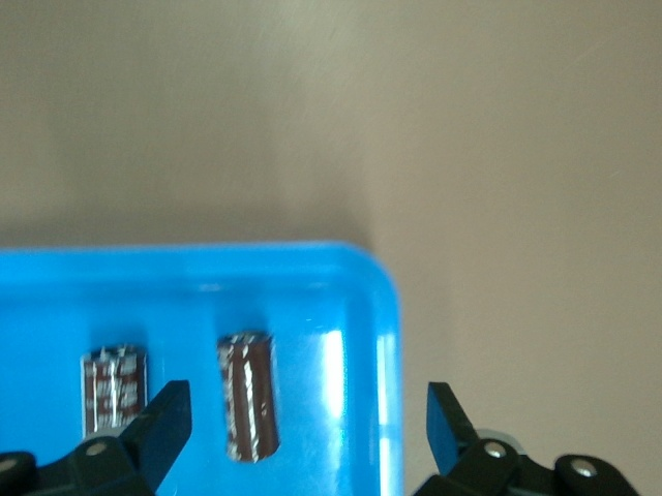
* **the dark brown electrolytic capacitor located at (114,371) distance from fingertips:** 4.0 inches
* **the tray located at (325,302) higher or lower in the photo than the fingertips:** higher
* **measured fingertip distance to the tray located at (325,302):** 3.0 inches
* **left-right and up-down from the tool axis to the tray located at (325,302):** right: 0.2 inches, up: 1.1 inches
